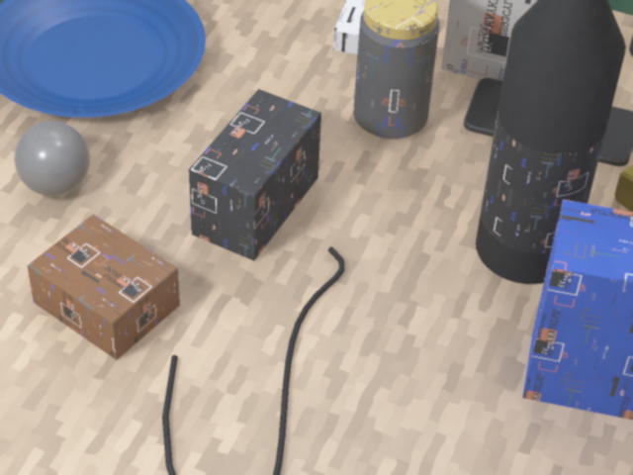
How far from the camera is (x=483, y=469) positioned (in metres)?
1.09

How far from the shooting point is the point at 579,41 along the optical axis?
3.418 feet

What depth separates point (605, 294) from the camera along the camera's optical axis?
1028 mm

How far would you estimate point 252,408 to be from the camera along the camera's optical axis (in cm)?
112.0

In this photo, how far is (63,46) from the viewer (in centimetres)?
141.1

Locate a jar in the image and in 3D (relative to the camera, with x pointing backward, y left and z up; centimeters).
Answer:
(396,66), at (-126.8, -7.2, 15.3)

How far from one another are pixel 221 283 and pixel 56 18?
1.293 ft

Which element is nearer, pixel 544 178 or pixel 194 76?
pixel 544 178

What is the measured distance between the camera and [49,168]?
4.023ft

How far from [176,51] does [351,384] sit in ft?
1.42

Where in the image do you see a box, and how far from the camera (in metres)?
(104,286), 1.137 metres

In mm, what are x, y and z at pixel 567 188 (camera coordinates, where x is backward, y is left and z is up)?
(-1138, -202, 40)

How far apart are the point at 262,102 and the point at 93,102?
196 mm

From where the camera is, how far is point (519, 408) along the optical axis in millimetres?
1129

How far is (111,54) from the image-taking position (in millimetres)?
1405

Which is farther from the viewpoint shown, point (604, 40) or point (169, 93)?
point (169, 93)

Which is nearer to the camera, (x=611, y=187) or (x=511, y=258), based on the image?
(x=511, y=258)

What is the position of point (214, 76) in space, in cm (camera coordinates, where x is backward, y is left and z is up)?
(-139.4, 10.1, 15.9)

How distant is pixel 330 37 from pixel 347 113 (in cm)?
11.7
